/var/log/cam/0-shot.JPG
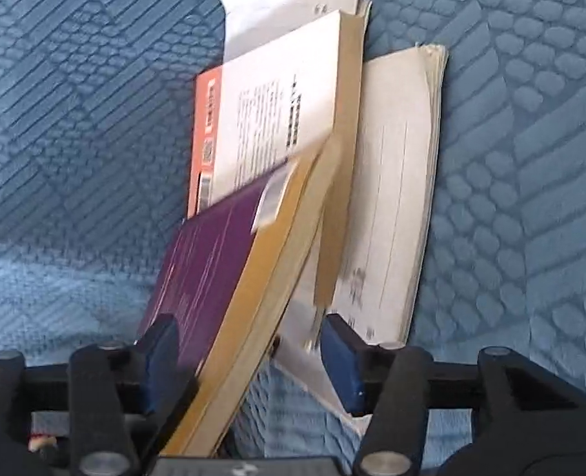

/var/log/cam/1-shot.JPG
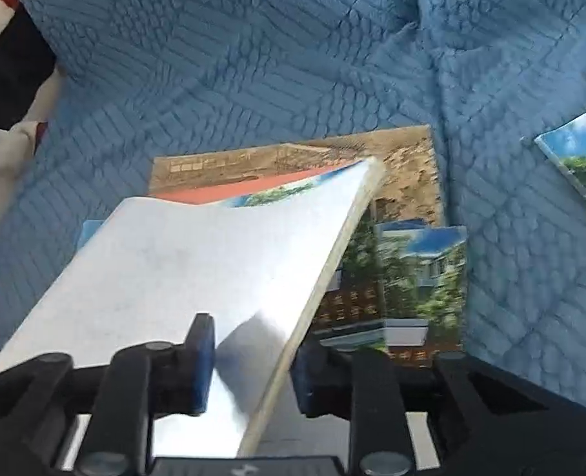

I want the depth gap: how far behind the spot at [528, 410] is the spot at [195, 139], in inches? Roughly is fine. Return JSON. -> {"answer_in": 12}
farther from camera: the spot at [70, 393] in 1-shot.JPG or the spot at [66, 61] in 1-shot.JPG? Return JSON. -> {"answer": "spot at [66, 61] in 1-shot.JPG"}
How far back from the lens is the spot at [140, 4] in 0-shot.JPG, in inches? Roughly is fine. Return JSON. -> {"answer_in": 12}
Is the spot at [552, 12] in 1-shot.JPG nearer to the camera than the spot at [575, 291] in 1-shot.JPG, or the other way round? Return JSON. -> {"answer": "spot at [575, 291] in 1-shot.JPG"}
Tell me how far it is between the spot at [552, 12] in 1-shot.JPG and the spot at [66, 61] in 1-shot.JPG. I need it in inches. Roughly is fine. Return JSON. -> {"answer_in": 16}
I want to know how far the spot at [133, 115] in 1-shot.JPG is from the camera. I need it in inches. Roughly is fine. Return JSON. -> {"answer_in": 16}
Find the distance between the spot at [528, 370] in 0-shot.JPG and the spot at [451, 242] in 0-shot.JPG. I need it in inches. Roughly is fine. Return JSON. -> {"answer_in": 4}
